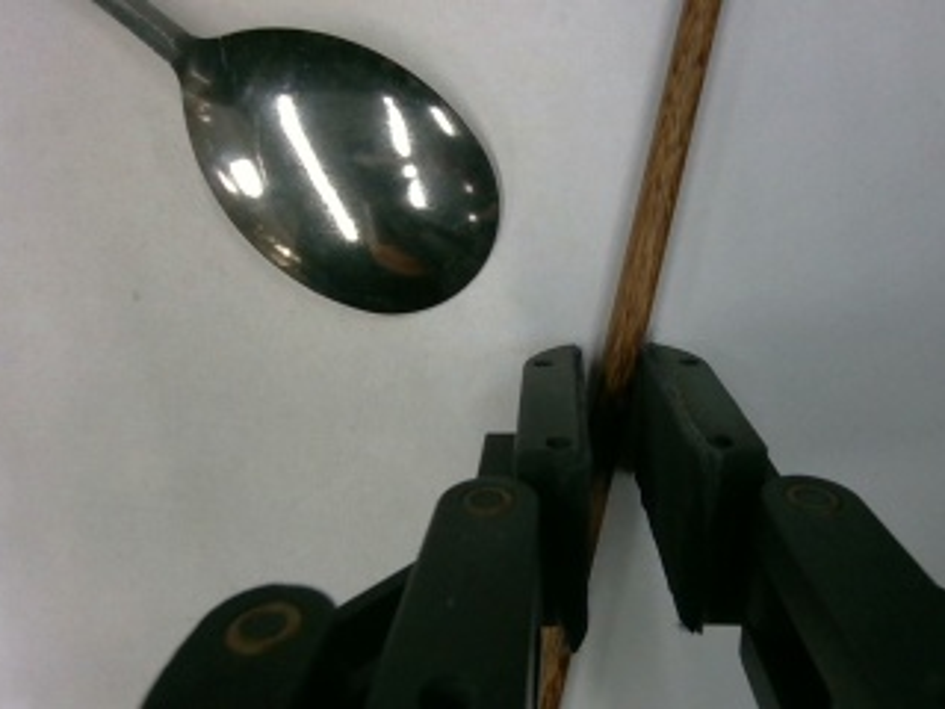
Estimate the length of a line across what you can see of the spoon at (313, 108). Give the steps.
True span ≈ 3.4 cm
Edge pixels: (220, 203), (370, 52)
Span in pixels = √((370 − 220)² + (203 − 52)²) = 213 px
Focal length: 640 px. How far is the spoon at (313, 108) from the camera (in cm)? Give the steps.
Distance = focal length × true span ÷ span in pixels = 640 × 3.4 ÷ 213 = 10.2 cm
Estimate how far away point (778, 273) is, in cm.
10.5
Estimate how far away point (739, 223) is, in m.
0.10
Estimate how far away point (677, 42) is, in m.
0.10
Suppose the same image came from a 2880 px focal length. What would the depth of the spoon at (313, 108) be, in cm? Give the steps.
Distance = focal length × true span ÷ span in pixels = 2880 × 3.4 ÷ 213 = 46.0 cm
